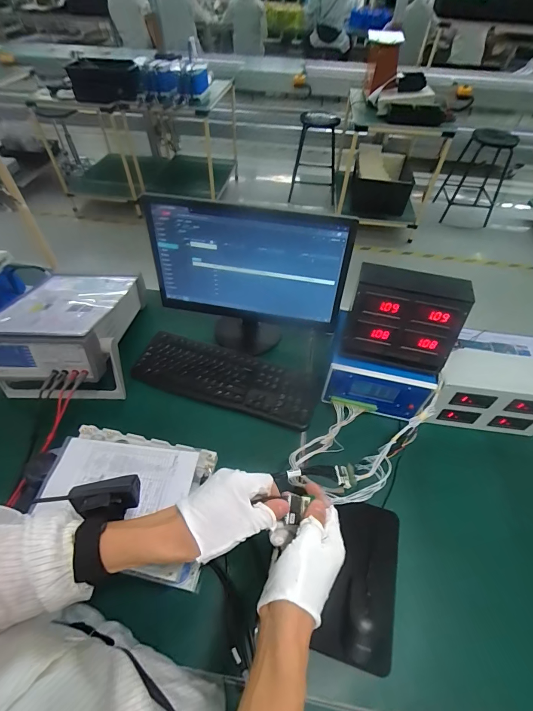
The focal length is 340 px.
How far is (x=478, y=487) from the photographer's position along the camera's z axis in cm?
70.1

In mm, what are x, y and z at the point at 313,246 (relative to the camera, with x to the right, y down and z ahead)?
(94, -221, 680)

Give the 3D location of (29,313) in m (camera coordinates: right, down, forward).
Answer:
(-0.510, -0.091, 0.723)

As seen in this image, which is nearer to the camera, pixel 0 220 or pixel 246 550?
pixel 246 550

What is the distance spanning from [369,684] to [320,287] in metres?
0.675

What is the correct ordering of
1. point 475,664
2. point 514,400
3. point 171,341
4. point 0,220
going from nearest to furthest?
point 475,664 → point 514,400 → point 171,341 → point 0,220

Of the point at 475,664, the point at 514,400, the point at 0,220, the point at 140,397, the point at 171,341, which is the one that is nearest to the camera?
the point at 475,664

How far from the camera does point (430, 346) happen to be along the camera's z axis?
0.613 meters

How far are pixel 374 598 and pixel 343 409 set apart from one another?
338 millimetres

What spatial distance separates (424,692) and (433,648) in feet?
0.204

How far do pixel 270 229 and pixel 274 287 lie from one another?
13.8 centimetres

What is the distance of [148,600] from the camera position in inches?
21.17

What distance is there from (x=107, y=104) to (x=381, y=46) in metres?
1.685

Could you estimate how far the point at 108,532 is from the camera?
0.336 meters

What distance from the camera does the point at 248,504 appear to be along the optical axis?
0.356m

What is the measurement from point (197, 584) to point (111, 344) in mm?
480

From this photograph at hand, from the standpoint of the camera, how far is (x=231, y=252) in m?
0.734

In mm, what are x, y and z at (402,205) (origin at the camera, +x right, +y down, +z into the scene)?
(909, -1007, 2254)

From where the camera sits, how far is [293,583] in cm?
30.9

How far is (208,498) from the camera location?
13.97 inches

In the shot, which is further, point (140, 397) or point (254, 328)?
point (254, 328)

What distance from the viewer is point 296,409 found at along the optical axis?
2.444 feet
